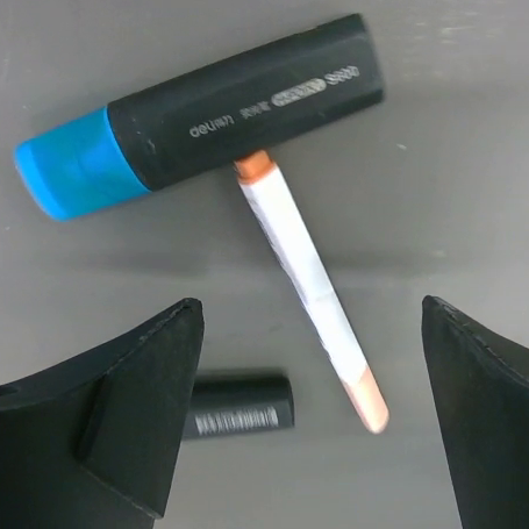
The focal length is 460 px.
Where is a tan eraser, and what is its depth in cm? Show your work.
Location: (366, 398)
Edges: (356, 408), (381, 396)
Apparent size = √((381 − 356)² + (408 − 396)²) = 28 px
Actual size ≈ 1.1 cm
Depth = focal length × actual size / apparent size = 460 × 1.1 / 28 = 18.1 cm
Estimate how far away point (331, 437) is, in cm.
20.0
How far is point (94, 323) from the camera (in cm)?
17.2
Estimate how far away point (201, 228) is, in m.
0.152
